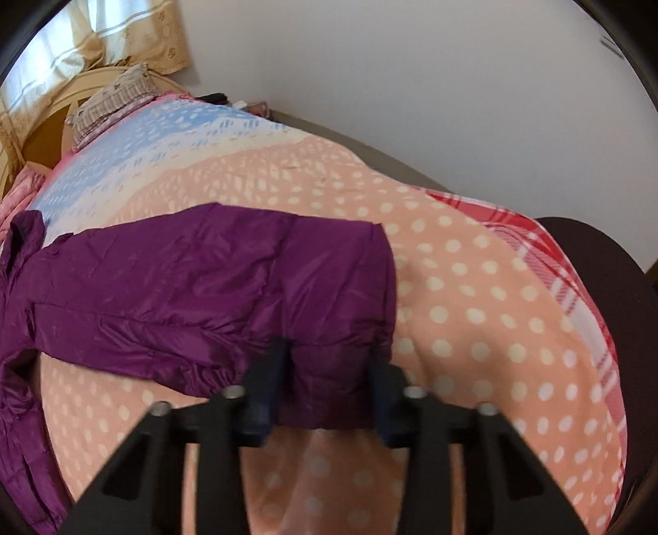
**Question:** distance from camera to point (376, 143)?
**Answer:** About 1.147 meters.

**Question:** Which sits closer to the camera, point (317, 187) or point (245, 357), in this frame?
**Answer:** Going with point (245, 357).

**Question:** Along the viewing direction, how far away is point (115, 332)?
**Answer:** Point (115, 332) sits about 0.123 meters away.

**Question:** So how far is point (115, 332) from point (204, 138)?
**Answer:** My estimate is 0.335 meters.

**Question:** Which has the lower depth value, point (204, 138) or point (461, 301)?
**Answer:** Point (461, 301) is in front.

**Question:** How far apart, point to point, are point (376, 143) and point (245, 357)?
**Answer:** Close to 1.315 meters.

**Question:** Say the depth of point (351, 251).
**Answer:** About 0.131 meters from the camera.

